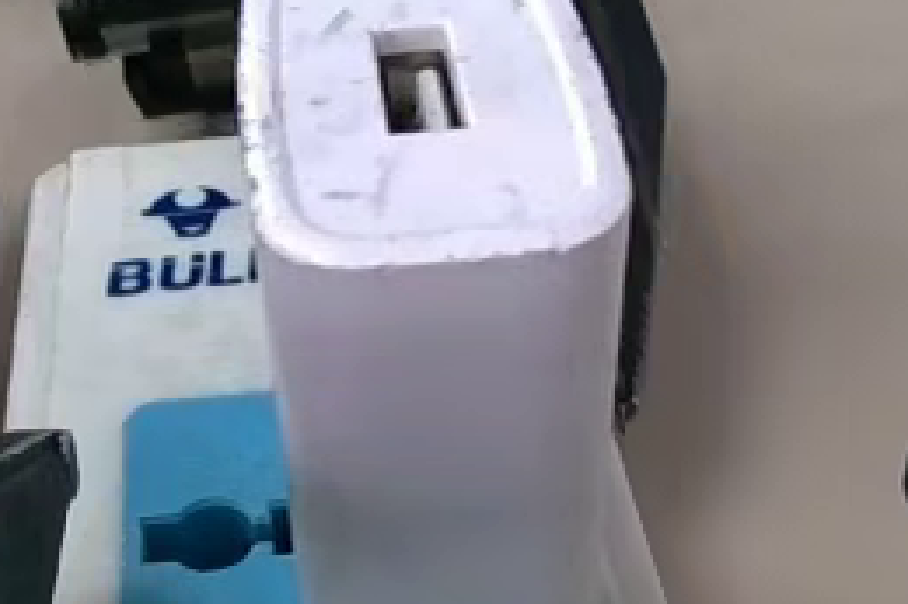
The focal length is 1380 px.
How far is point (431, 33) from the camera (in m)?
0.106
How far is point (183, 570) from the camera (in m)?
0.121
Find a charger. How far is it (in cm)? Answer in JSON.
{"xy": [431, 322], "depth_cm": 9.0}
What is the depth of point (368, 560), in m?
0.102
